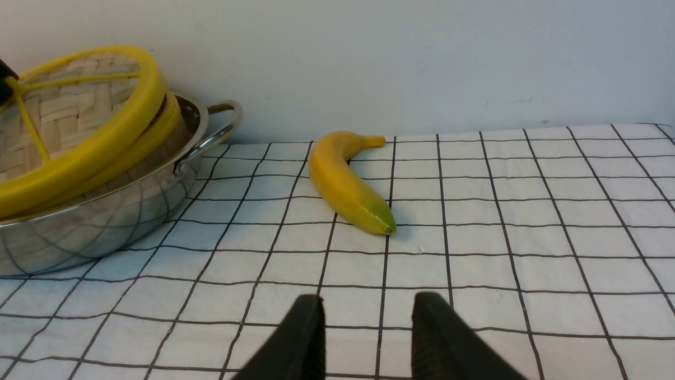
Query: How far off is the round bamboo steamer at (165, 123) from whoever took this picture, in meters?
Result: 0.459 meters
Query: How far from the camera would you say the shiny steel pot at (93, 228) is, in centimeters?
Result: 40.0 centimeters
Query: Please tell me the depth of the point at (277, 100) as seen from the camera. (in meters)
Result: 0.578 meters
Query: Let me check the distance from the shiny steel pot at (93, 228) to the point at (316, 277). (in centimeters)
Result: 17.8 centimeters
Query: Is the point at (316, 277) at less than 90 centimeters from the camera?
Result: yep
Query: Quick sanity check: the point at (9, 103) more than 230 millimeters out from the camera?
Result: yep
